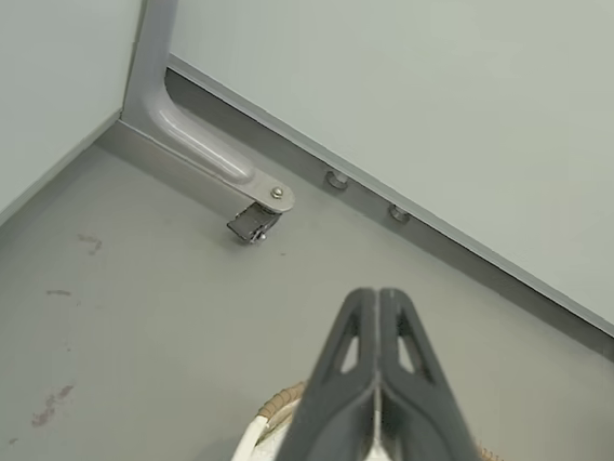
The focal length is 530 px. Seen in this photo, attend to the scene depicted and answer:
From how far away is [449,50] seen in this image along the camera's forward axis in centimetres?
58.2

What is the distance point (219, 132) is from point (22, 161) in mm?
343

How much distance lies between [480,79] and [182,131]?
33.5 centimetres

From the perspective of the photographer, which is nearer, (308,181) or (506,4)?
(506,4)

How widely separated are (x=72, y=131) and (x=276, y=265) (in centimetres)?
26.8

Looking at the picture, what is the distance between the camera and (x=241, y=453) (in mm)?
328

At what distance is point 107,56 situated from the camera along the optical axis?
0.495m

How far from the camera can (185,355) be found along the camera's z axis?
54.1 centimetres

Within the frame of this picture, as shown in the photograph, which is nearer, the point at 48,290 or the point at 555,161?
the point at 48,290

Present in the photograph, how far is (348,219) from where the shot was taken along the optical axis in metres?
0.774

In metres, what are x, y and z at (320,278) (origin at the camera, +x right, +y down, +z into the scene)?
(0.020, 0.062, 0.679)

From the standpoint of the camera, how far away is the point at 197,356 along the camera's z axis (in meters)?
0.545

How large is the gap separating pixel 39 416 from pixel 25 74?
27.5 cm

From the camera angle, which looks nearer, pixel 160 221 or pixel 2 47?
pixel 2 47

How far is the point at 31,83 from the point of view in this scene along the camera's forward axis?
0.403 meters

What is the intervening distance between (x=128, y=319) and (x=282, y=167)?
1.100 ft

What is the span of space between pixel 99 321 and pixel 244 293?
15.9 cm

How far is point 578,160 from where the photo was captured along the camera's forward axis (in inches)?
24.24

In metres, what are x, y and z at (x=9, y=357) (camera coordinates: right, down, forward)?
(-0.259, 0.111, 0.475)

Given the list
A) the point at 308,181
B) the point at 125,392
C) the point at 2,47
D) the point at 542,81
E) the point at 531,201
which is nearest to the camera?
the point at 2,47

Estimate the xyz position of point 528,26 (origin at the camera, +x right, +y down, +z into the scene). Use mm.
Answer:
(231, -212, 542)

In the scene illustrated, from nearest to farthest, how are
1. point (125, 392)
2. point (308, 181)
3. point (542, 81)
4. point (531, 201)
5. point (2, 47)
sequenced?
point (2, 47)
point (125, 392)
point (542, 81)
point (531, 201)
point (308, 181)

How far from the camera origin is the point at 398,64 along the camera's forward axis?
0.611 meters
